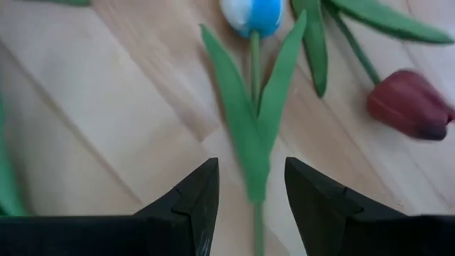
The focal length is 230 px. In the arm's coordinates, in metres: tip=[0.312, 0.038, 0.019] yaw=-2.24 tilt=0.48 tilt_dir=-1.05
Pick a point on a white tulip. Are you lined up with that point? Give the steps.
White tulip: pixel (251, 14)
Spot straight below the gripper: (243, 164)
Gap right in the picture ~ -0.001 m
Gap up in the picture ~ 0.076 m
Picture right, in the arm's axes = (cos(yaw), sin(yaw)) = (cos(-2.24), sin(-2.24)) = (-0.620, -0.784)
Picture up, in the arm's axes = (-sin(yaw), cos(yaw)) = (0.784, -0.620)
Move = gap right * picture right + gap up * picture up = -0.001 * (-0.620, -0.784) + 0.076 * (0.784, -0.620) = (0.060, -0.046) m
Goal = tip + move = (0.312, 0.038) + (0.060, -0.046) = (0.372, -0.008) m
Distance to move = sqrt(0.060**2 + (-0.046)**2) = 0.076 m
Lined up (within 0.02 m)? 0.076 >= 0.02, so no
